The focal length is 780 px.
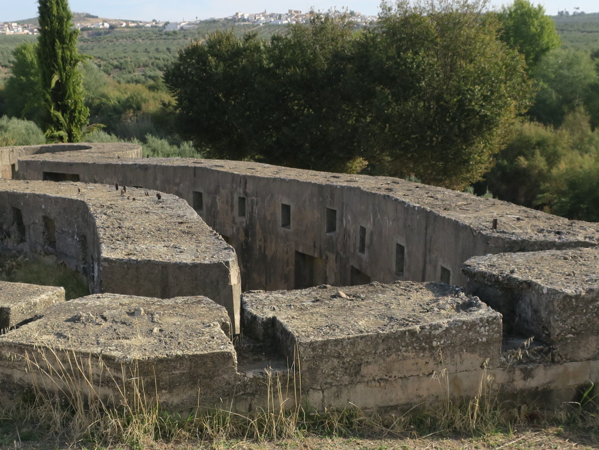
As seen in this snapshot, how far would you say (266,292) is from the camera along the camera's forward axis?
17.5 ft

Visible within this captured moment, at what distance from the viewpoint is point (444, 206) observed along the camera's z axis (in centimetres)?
840

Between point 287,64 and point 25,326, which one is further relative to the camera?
point 287,64

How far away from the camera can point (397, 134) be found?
19709 millimetres

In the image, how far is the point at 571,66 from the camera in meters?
35.5

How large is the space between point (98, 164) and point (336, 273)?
5.83 metres

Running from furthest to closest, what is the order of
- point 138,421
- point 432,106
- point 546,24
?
point 546,24, point 432,106, point 138,421

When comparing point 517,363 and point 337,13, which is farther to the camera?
point 337,13

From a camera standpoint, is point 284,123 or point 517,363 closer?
point 517,363

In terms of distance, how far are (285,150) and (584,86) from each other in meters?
18.2

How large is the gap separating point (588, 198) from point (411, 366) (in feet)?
60.4

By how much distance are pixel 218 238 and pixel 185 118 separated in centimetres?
1673

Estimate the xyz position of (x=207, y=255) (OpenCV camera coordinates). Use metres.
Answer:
(-0.76, 0.26, 6.44)

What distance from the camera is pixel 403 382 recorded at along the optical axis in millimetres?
4600

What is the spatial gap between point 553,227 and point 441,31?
14.1 m

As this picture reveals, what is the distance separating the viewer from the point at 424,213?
27.3 feet

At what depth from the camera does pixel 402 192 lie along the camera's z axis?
9411mm

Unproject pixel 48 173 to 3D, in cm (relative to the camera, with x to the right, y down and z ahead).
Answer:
(-482, -99, 1488)

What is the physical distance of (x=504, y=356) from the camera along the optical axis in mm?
4813

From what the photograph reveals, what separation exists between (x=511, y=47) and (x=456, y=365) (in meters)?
38.9

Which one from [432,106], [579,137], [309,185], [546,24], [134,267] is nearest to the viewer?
[134,267]

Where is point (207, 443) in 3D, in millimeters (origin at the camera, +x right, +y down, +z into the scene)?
(-501, 1194, 4213)

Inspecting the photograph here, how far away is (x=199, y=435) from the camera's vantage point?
168 inches
